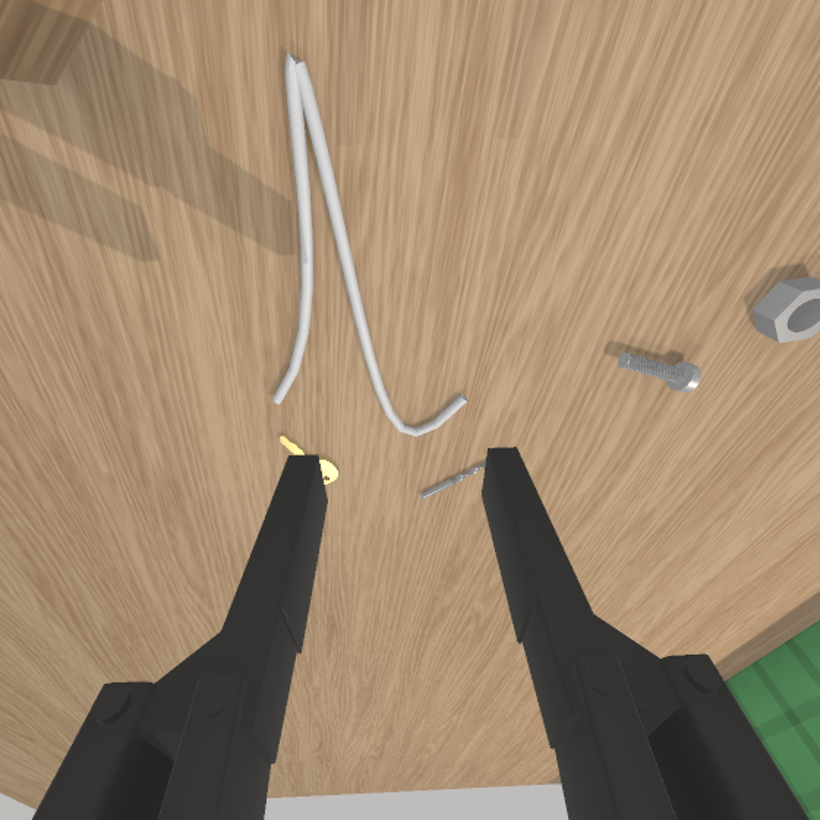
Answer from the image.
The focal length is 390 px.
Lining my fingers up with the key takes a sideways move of 4.4 cm to the left.
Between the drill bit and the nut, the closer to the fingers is the drill bit.
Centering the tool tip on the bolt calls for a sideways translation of 14.0 cm to the right.
